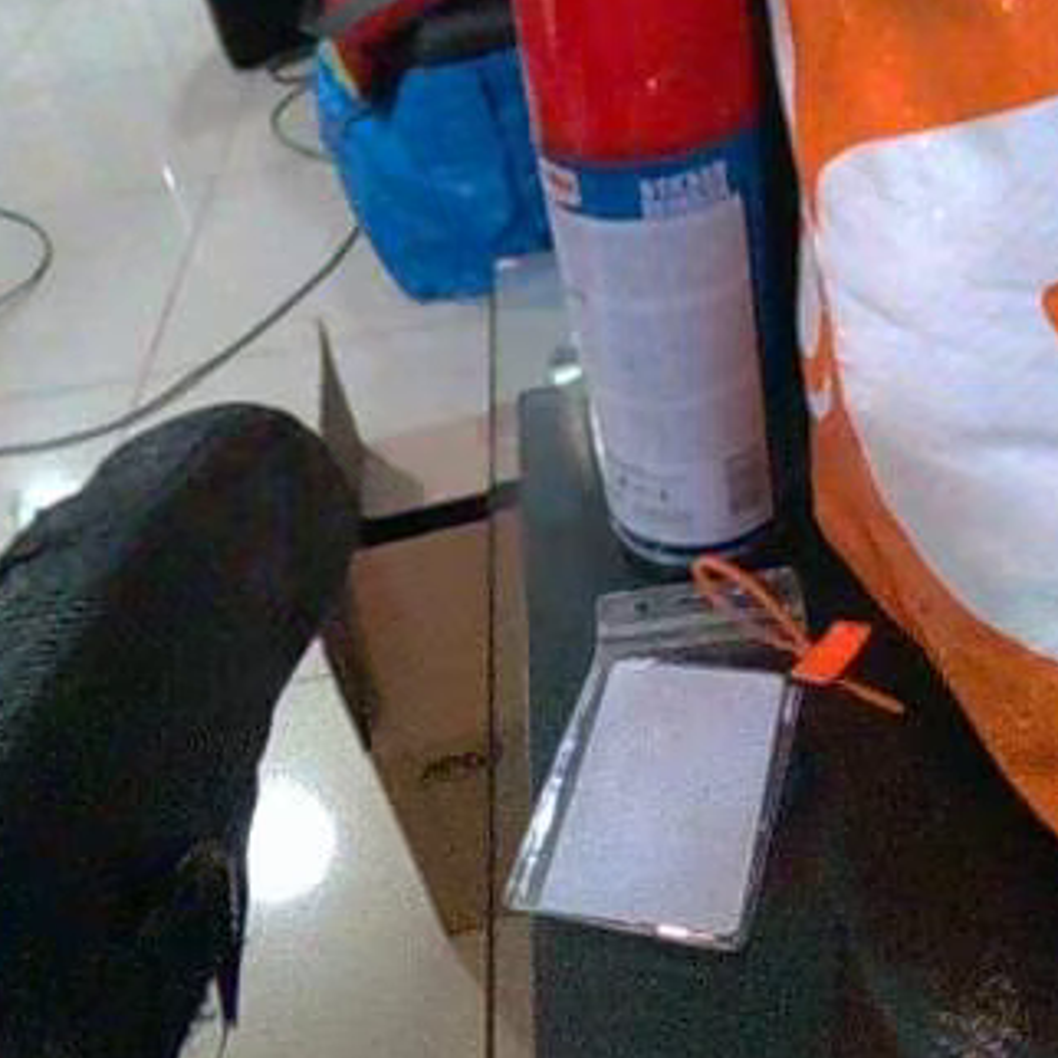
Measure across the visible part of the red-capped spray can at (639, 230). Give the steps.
True span: about 5.7 cm
Edge pixels: (555, 244), (766, 210)
Apparent span = sqrt((766 - 555)^2 + (244 - 210)^2) = 214 px
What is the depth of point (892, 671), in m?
0.373
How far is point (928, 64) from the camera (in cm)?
22.9
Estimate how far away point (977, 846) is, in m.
0.331
